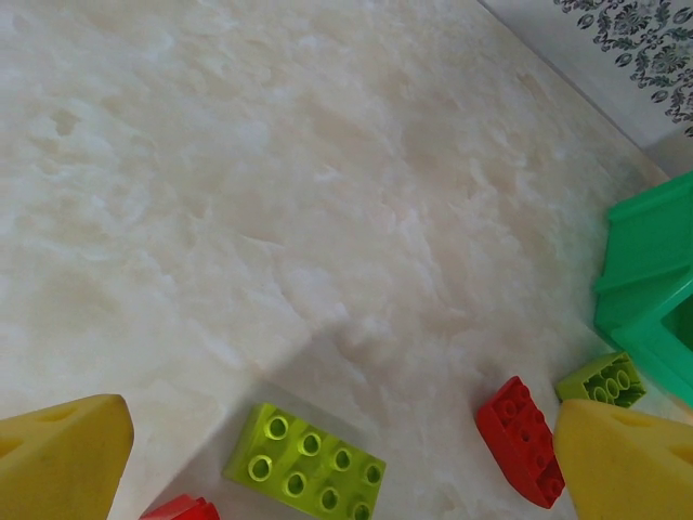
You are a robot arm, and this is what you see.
[request] Suppose a light puff of air blows the lime lego at x=305, y=460 slightly toward the camera's right. Do the lime lego at x=305, y=460 and the red curved lego at x=525, y=439 end up further apart or closer together?
[reply] Closer together.
[request] Seen by the camera, which item is not farther right, the red curved lego at x=525, y=439 or the lime lego at x=305, y=460?
[reply] The lime lego.
